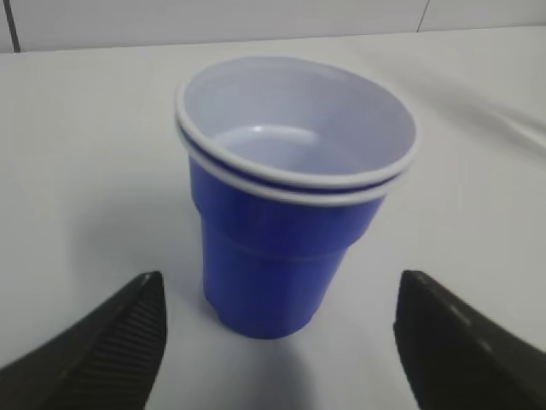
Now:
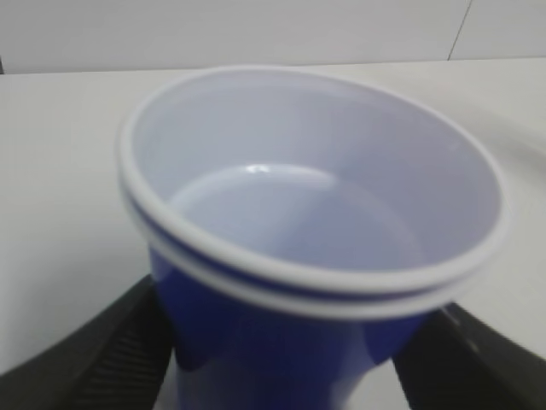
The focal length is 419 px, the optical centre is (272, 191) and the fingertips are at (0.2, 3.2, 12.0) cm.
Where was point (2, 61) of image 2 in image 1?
[18, 39]
